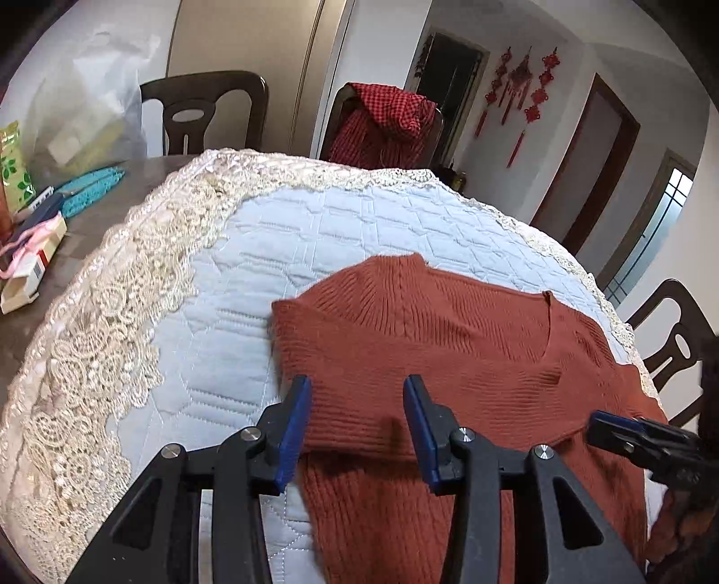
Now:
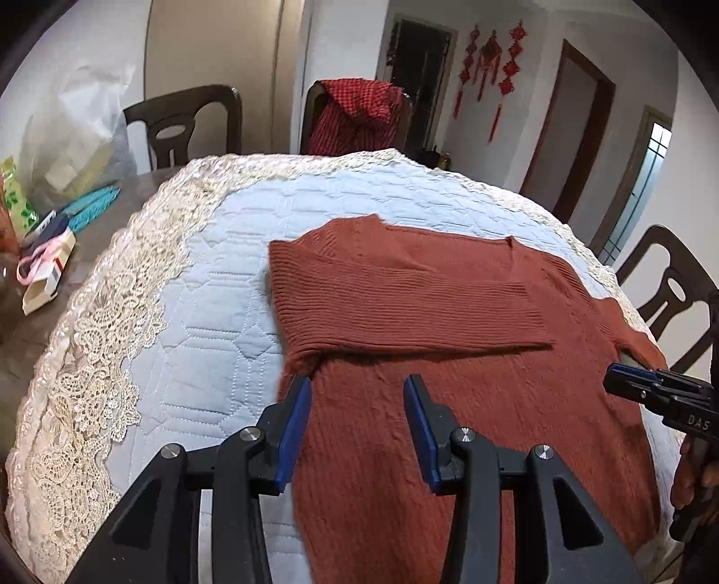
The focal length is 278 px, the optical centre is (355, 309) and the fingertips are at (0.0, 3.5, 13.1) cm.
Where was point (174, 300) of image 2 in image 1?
[171, 343]
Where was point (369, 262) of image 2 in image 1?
[413, 321]
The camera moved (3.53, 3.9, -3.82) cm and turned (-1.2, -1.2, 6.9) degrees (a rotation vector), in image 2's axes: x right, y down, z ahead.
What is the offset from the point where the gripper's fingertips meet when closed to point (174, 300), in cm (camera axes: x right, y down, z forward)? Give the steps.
Same point in image 1: (171, 343)
Lens distortion: too large to triangulate
Depth ≈ 18.7 cm
Right of the camera ≈ -14.4 cm
Down from the camera ≈ -0.7 cm
Offset = (right, down, depth) - fingertips = (-14.4, -0.7, 18.7) - (0.0, 3.5, 13.1) = (-14.4, -4.2, 5.6) cm
Between the fingers? no
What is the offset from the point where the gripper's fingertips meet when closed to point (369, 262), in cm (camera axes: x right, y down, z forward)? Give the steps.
Same point in image 1: (413, 321)
Lens distortion: small
Corrected for the turn = (413, 321) rotated by (1.2, 1.2, -6.9) degrees = (420, 308)
Shift in x = 420 - 369 = 51 px
Pixels from centre = 420 - 355 = 65 px
Depth = (focal length × move right - pixels from centre × move ahead) / shift = (278 × 3.53 - 65 × (-3.82)) / 51 = (981.34 - (-248.3)) / 51 = 1229.64 / 51 = 24.1 cm
Right of the camera = (x - centre x) × depth / focal length = (369 - 355) × 24.1 / 278 = 1.2 cm
Down from the camera = (y - centre y) × depth / focal length = (262 - 309) × 24.1 / 278 = -4.1 cm
Offset = (right, down, depth) - fingertips = (1.2, -4.1, 24.1) - (0.0, 3.5, 13.1) = (1.2, -7.6, 11.0) cm
Between the fingers? no
